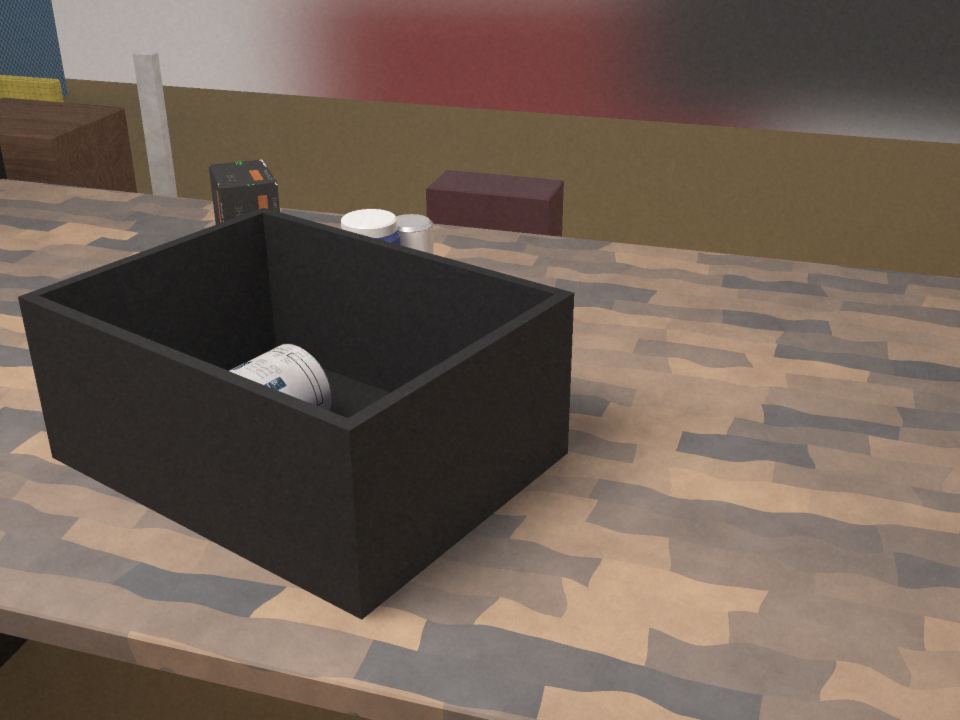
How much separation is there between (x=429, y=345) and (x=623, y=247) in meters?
0.540

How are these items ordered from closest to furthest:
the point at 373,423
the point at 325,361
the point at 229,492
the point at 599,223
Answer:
the point at 373,423, the point at 229,492, the point at 325,361, the point at 599,223

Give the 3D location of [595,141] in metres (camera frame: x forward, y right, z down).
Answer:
(5.156, 0.551, -1.042)

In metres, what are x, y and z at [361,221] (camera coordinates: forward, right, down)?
(1.193, -0.131, -0.153)

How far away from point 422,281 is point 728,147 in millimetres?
4275

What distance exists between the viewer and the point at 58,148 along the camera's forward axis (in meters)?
2.092

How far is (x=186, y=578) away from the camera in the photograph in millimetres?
882

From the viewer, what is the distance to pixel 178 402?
2.878ft

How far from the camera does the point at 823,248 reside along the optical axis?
389.7cm

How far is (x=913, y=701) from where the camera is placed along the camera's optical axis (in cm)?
75.9

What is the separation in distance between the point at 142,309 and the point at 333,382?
217 mm

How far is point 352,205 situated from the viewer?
4.332 metres

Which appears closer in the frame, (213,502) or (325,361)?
(213,502)

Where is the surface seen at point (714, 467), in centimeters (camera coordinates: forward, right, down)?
(102.9, 22.3, 10.2)

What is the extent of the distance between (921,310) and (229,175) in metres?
0.861

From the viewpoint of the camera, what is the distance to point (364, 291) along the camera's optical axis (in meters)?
1.121

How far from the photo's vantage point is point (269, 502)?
852mm

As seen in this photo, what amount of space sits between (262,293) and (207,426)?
0.362 m

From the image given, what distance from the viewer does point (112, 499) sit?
3.227 ft

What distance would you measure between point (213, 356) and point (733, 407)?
55.7 centimetres

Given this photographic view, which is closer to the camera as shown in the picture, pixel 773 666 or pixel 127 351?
pixel 773 666

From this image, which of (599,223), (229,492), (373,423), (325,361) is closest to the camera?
(373,423)
